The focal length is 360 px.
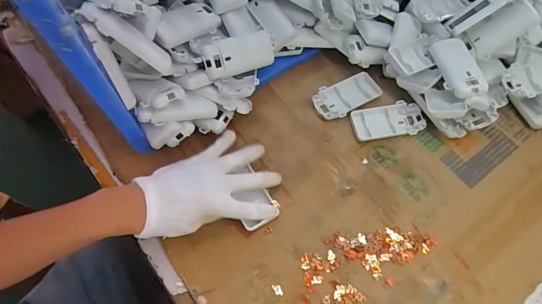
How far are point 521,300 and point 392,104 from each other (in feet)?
0.89

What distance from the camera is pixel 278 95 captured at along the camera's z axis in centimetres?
50.6

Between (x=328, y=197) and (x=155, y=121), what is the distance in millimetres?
228

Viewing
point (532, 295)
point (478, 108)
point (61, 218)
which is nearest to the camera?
point (61, 218)

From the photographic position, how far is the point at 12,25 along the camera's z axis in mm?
556

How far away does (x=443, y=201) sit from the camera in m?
0.44

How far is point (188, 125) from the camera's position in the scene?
43.5 cm

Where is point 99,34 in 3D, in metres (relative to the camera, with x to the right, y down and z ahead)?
(-0.163, -0.112, 0.342)

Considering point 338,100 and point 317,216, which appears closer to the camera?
point 317,216

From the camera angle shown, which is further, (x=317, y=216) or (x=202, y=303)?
(x=317, y=216)

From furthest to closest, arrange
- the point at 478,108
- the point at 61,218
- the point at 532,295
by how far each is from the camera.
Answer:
1. the point at 478,108
2. the point at 532,295
3. the point at 61,218

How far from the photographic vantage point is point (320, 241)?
0.42m

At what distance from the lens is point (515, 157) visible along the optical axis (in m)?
0.47

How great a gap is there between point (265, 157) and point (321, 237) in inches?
4.84

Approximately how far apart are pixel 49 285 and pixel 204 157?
32.2 cm

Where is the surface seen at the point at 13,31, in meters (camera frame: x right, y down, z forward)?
(-0.404, -0.189, 0.563)

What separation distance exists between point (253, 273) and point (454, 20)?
0.43 meters

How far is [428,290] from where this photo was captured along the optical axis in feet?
1.30

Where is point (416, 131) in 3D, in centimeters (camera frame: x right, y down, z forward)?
(19.2, -2.8, 47.6)

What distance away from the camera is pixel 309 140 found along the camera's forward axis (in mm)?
478

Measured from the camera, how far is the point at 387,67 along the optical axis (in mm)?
498

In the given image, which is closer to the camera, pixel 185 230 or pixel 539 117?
pixel 185 230

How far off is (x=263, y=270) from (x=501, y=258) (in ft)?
0.91
